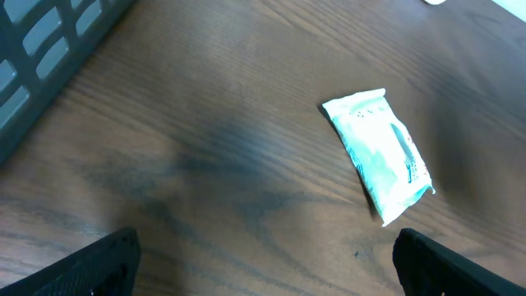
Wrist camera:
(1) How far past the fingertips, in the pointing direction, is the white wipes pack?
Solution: around 152 mm
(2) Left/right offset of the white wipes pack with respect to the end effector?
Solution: right: 106 mm
